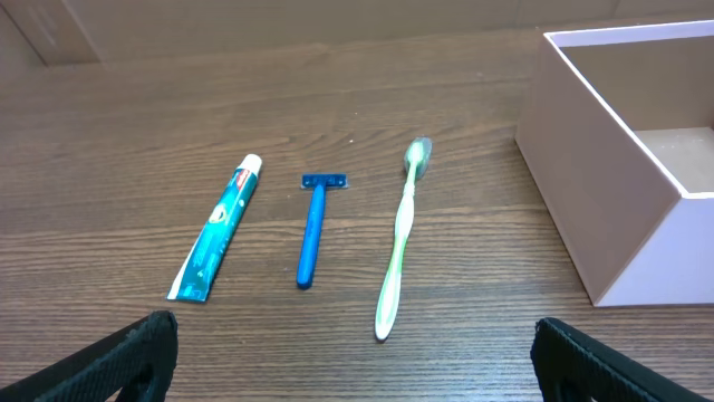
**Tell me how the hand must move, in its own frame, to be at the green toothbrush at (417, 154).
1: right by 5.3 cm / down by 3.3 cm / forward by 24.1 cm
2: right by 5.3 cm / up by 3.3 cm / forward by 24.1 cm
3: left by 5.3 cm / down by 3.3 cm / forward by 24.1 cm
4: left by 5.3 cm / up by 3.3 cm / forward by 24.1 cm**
1: right by 5.3 cm / down by 3.3 cm / forward by 24.1 cm

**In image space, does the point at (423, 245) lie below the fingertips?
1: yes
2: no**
2: no

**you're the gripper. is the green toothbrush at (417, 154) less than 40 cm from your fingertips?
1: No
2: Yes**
2: Yes

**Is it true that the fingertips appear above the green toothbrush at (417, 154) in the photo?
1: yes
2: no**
2: no

